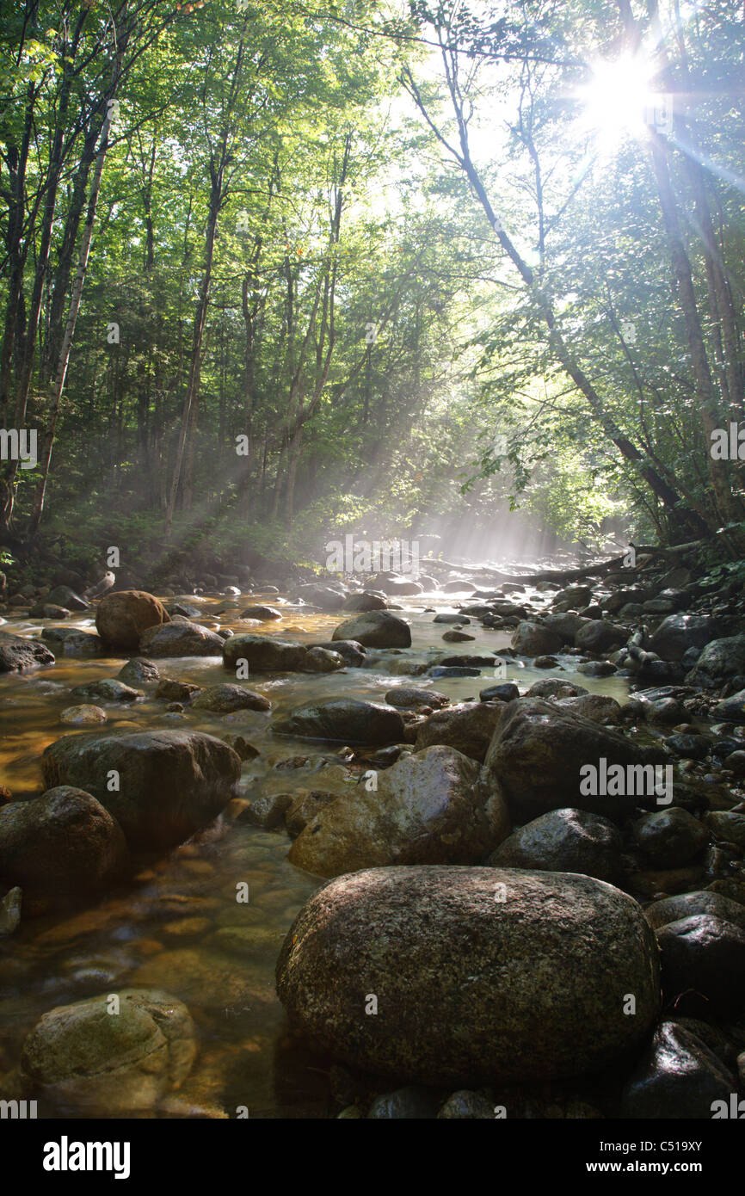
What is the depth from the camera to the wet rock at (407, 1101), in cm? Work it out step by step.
Edge pixels: (371, 1105), (439, 1104)
Real span across the line of sight ≈ 24.6 cm
Span in the image = √((439 − 371)² + (1105 − 1104)²) = 68 px
Focal length ≈ 650 px
Depth = focal length × real span ÷ span in the image = 650 × 24.6 ÷ 68 = 235.1 cm
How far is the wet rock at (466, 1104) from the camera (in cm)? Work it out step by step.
Edge pixels: (437, 1114), (494, 1114)
Real span across the line of sight ≈ 20.1 cm
Span in the image = 494 − 437 = 57 px
Depth = focal length × real span ÷ span in the image = 650 × 20.1 ÷ 57 = 229.2 cm
